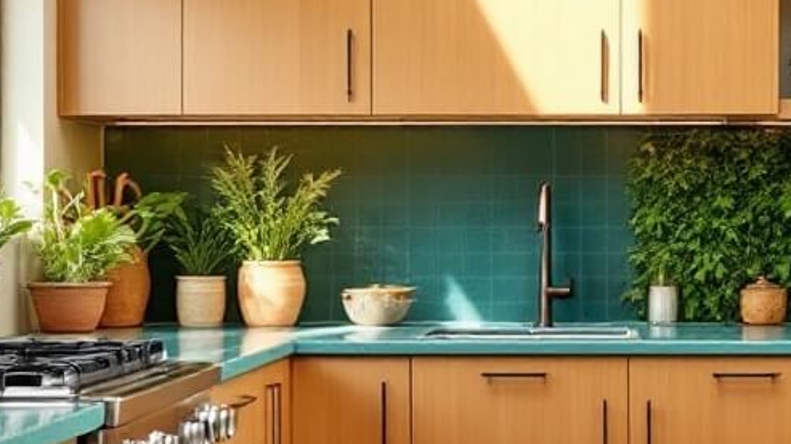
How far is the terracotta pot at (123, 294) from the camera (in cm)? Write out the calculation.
Endpoints: (137, 249), (121, 330)
Real size ≈ 19.9 cm
Size in pixels = √((137 − 121)² + (330 − 249)²) = 83 px
Focal length ≈ 1900 px
Depth = focal length × real size ÷ size in pixels = 1900 × 19.9 ÷ 83 = 455.5 cm
